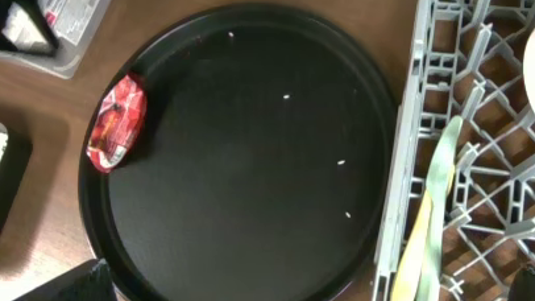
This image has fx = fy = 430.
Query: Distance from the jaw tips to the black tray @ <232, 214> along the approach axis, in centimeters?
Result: About 30.4 cm along the axis.
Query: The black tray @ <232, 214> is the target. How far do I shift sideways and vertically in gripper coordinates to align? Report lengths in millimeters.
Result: Shift 88 mm to the left and 204 mm down.
